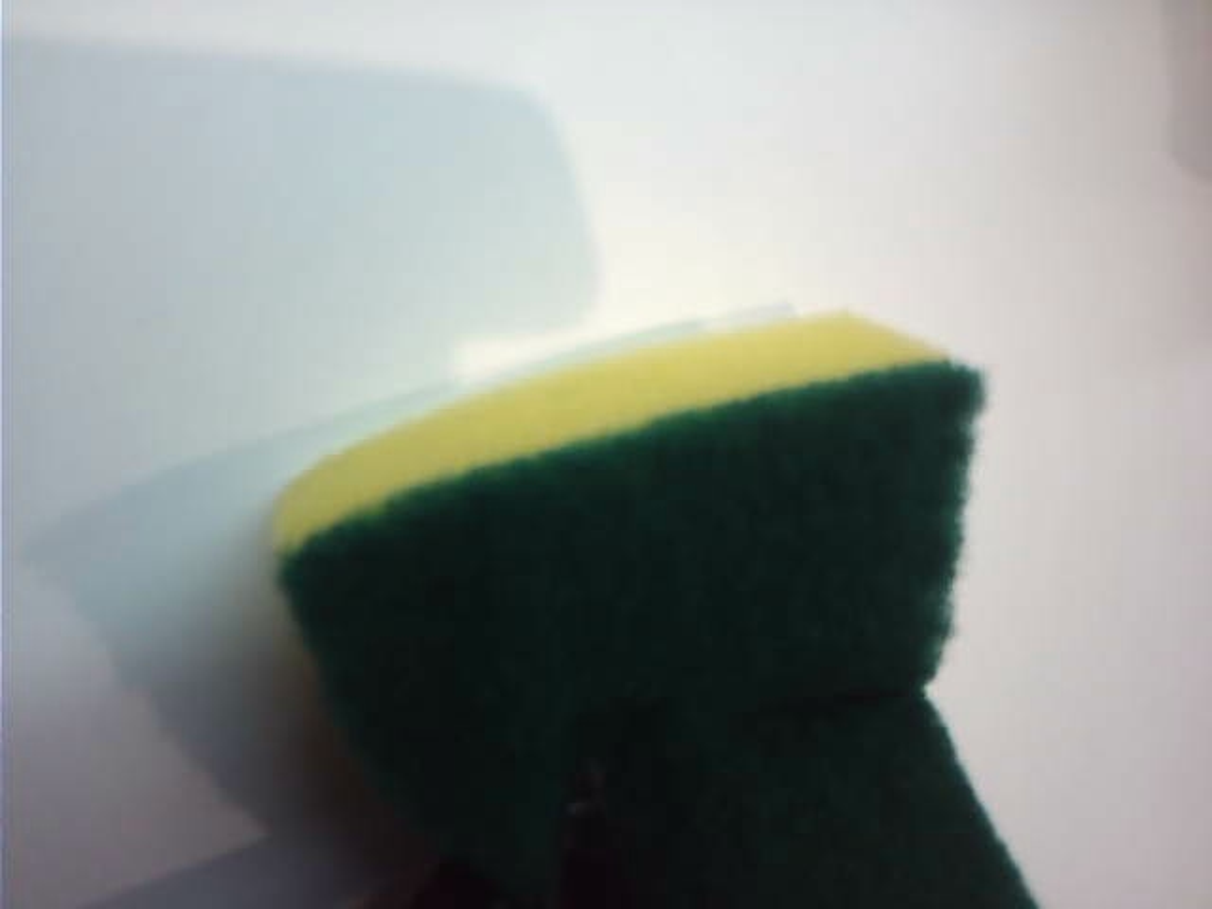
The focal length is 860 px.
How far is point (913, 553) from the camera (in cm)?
8.1
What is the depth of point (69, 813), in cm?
7.9
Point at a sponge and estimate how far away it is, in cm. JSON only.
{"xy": [658, 567], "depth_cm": 7.5}
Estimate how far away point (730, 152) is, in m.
0.108
